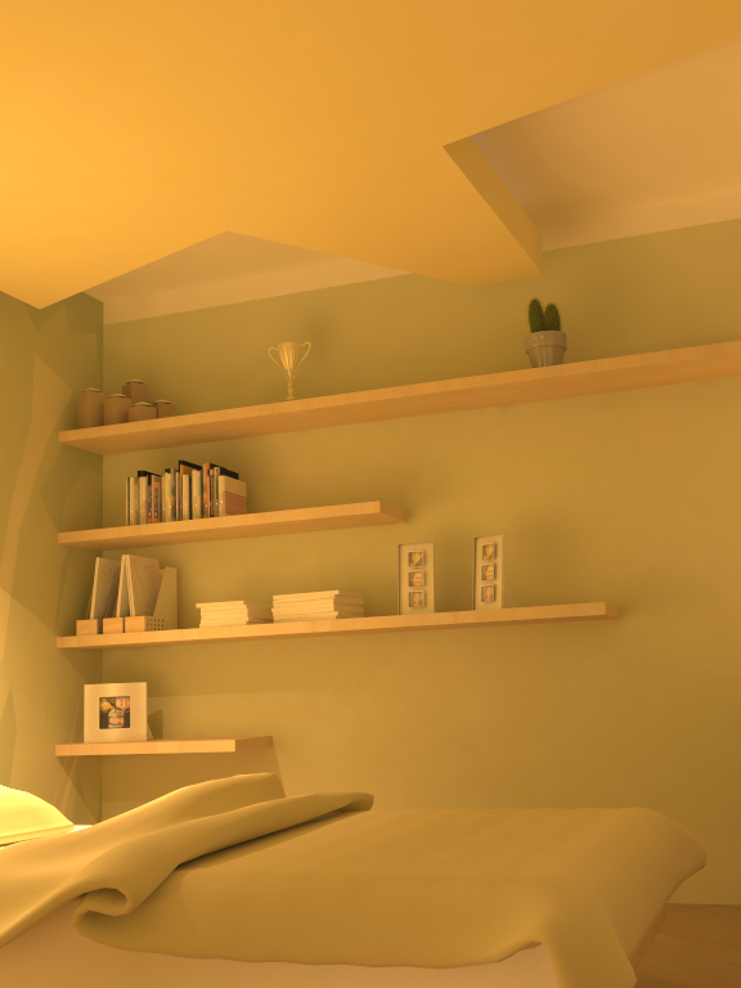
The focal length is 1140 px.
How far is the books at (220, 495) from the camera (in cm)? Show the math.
Endpoints: (225, 468), (219, 516)
Actual size ≈ 18.5 cm
Size in the image = √((225 − 219)² + (516 − 468)²) = 48 px
Depth = focal length × actual size / size in the image = 1140 × 18.5 / 48 = 439.4 cm
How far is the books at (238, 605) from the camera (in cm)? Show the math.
Endpoints: (196, 606), (271, 603)
Actual size ≈ 28.0 cm
Size in the image = √((271 − 196)² + (606 − 603)²) = 75 px
Depth = focal length × actual size / size in the image = 1140 × 28.0 / 75 = 425.6 cm
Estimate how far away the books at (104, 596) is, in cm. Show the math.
Endpoints: (110, 558), (100, 625)
Actual size ≈ 26.3 cm
Size in the image = √((110 − 100)² + (625 − 558)²) = 68 px
Depth = focal length × actual size / size in the image = 1140 × 26.3 / 68 = 440.9 cm
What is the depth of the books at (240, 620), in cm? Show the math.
Endpoints: (199, 622), (271, 617)
Actual size ≈ 26.9 cm
Size in the image = √((271 − 199)² + (622 − 617)²) = 72 px
Depth = focal length × actual size / size in the image = 1140 × 26.9 / 72 = 425.9 cm
